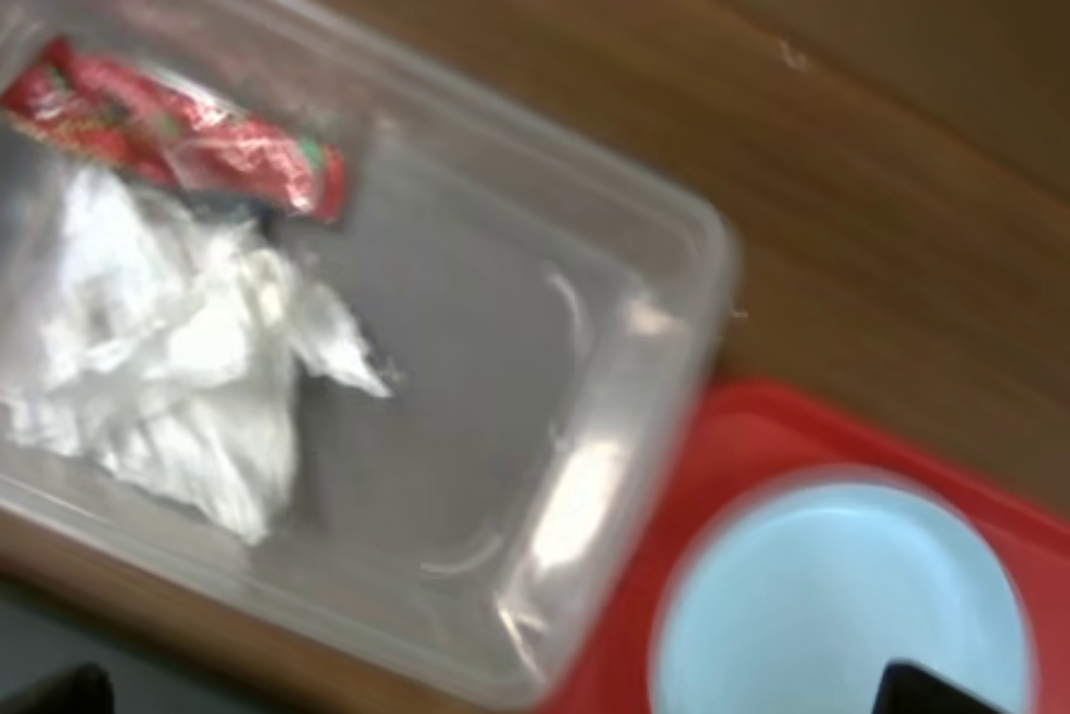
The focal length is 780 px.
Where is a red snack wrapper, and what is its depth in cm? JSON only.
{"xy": [82, 99], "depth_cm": 32.0}
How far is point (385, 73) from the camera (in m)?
0.27
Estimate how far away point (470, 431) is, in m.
0.35
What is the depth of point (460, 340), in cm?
35.5
